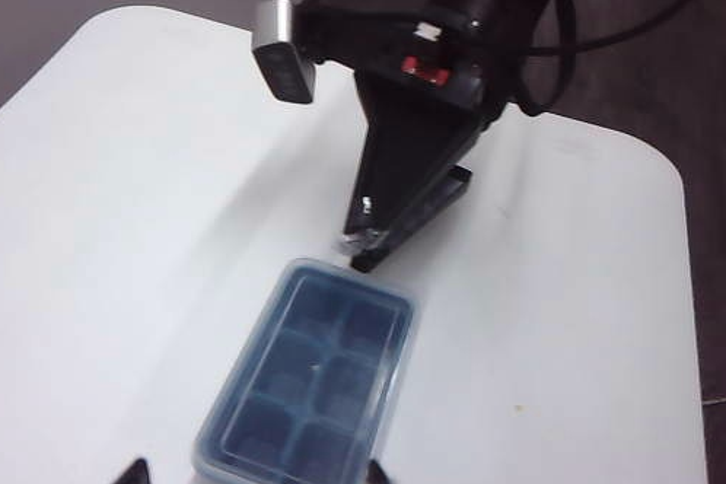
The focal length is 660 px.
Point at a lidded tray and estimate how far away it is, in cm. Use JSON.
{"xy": [308, 389], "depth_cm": 28.3}
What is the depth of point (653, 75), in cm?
176.1
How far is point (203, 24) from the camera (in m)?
0.550
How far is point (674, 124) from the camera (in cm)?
160.7
